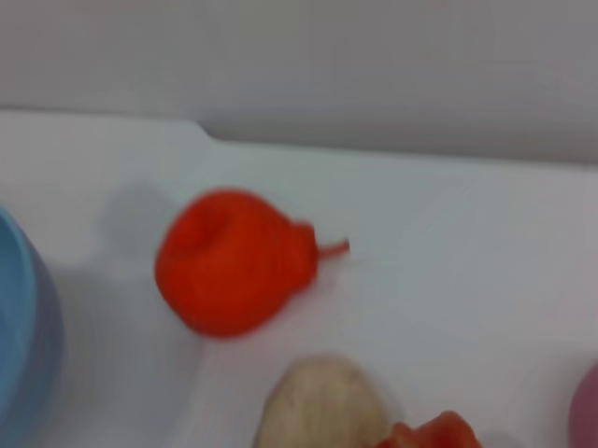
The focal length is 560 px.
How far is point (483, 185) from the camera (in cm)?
34.2
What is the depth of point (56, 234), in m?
0.440
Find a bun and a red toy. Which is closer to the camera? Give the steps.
Bun: at (322, 406), depth ≈ 22.9 cm
Red toy: at (234, 262), depth ≈ 28.5 cm
Comparison: 22.9 < 28.5
Answer: bun
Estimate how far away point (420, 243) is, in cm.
32.6
